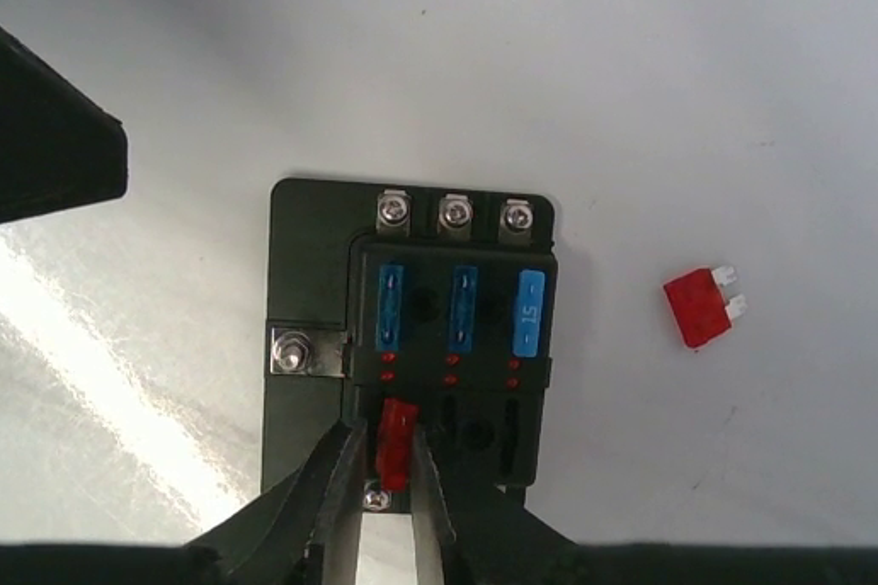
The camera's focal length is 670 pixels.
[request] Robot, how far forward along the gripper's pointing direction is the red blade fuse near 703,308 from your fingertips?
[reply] Approx. 4.0 centimetres
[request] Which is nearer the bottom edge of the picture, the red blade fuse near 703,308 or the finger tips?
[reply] The finger tips
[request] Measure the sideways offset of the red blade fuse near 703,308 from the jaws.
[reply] 8.5 centimetres right
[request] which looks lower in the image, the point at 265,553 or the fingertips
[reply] The point at 265,553
